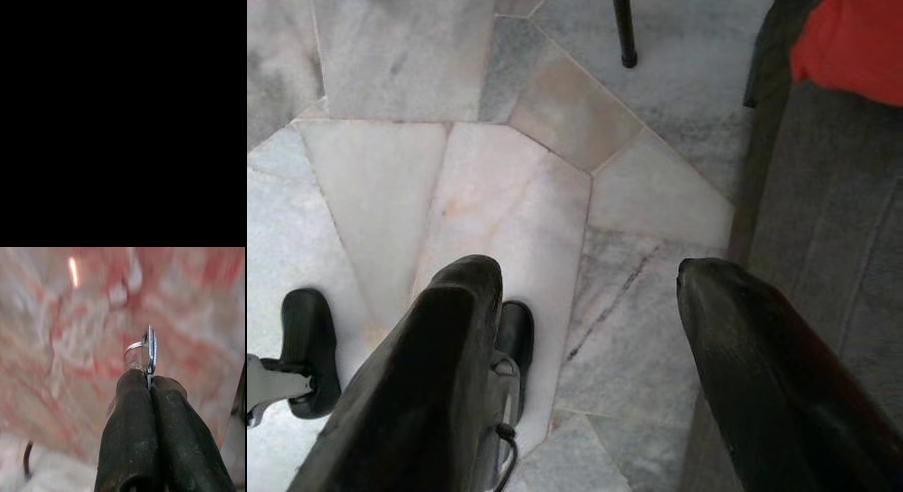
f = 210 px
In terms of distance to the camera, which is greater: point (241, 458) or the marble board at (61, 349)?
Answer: Between the marble board at (61, 349) and point (241, 458), the one that lies farther from the camera is point (241, 458).
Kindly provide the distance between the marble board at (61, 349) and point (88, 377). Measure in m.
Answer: As the crow flies, the marble board at (61, 349) to point (88, 377) is 0.071 m.
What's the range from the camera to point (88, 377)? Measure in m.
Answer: Point (88, 377) has a depth from the camera of 0.397 m.
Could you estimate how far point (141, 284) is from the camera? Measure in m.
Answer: Looking through the camera, point (141, 284) is about 0.250 m away.
